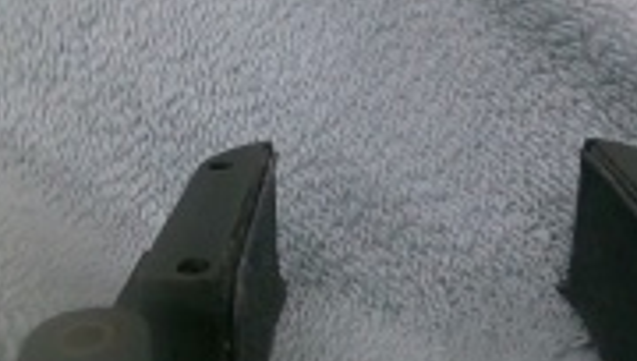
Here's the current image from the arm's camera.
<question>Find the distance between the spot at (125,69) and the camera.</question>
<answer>Approximately 6.4 inches.</answer>
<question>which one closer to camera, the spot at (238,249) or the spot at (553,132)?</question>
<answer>The spot at (238,249) is nearer.</answer>
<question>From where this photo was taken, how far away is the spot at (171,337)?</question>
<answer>Its depth is about 2.9 inches.</answer>
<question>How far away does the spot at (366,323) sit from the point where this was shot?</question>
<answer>Roughly 4.5 inches.</answer>
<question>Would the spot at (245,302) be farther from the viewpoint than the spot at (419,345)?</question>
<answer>no</answer>
